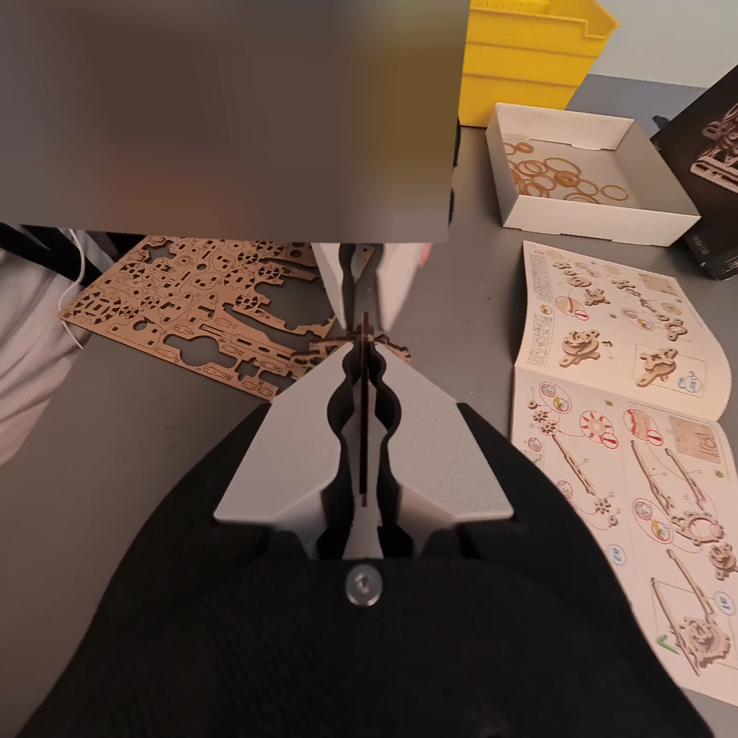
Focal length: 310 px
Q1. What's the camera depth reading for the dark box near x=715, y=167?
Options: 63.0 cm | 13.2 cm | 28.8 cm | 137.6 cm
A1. 28.8 cm

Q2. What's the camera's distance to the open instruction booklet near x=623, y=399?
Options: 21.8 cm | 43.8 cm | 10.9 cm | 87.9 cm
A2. 21.8 cm

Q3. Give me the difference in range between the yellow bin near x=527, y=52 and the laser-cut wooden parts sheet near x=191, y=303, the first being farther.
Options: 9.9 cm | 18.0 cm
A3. 9.9 cm

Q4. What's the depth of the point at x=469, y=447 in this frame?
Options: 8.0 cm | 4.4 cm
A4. 8.0 cm

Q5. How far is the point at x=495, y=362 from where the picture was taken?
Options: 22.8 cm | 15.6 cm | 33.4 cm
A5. 22.8 cm

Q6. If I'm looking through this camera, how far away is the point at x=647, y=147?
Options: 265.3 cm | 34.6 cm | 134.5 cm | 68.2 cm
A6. 34.6 cm

